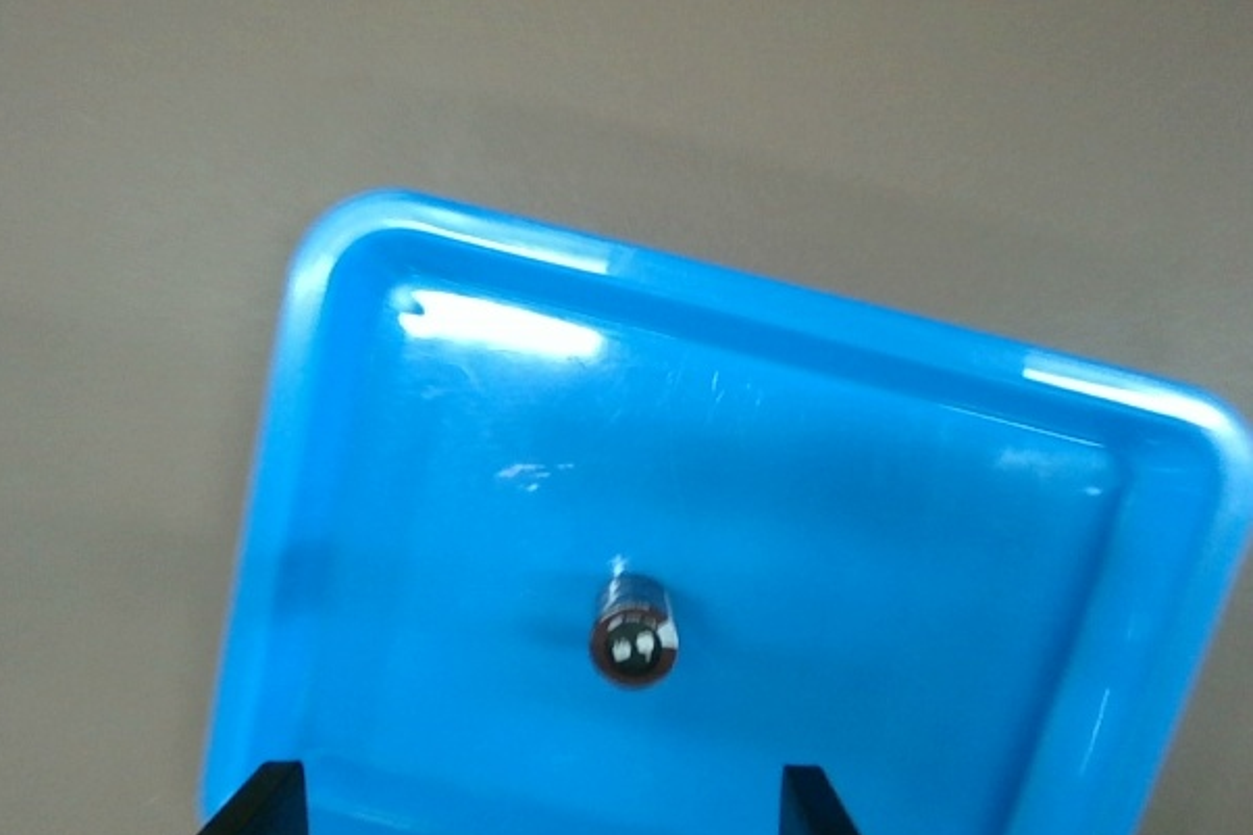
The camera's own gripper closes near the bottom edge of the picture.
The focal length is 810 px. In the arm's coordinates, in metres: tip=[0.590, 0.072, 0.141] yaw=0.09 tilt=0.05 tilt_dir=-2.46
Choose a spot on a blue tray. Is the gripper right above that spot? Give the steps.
Blue tray: at (338, 271)
Spot straight below the gripper: (584, 621)
Gap right in the picture ≈ -0.079 m
Gap up in the picture ≈ 0.130 m
Picture right, in the arm's axes = (cos(yaw), sin(yaw)) = (cos(0.09), sin(0.09)) = (0.996, 0.090)
Picture up, in the arm's axes = (-sin(yaw), cos(yaw)) = (-0.090, 0.996)
Move = gap right × picture right + gap up × picture up = -0.079 × (0.996, 0.090) + 0.130 × (-0.090, 0.996) = (-0.090, 0.122) m
Goal = tip + move = (0.590, 0.072) + (-0.090, 0.122) = (0.500, 0.194) m
Length of the move = √((-0.090)² + 0.122²) = 0.152 m
Lined up (within 0.02 m)? 0.152 ≥ 0.02, so no
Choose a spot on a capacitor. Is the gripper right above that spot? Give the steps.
Capacitor: at (633, 631)
Spot straight below the gripper: (584, 621)
Gap right in the picture ≈ 0.019 m
Gap up in the picture ≈ 0.007 m
Picture right, in the arm's axes = (cos(yaw), sin(yaw)) = (cos(0.09), sin(0.09)) = (0.996, 0.090)
Picture up, in the arm's axes = (-sin(yaw), cos(yaw)) = (-0.090, 0.996)
Move = gap right × picture right + gap up × picture up = 0.019 × (0.996, 0.090) + 0.007 × (-0.090, 0.996) = (0.018, 0.009) m
Goal = tip + move = (0.590, 0.072) + (0.018, 0.009) = (0.608, 0.081) m
Length of the move = √(0.018² + 0.009²) = 0.02012 m
Lined up (within 0.02 m)? 0.02012 ≥ 0.02, so no
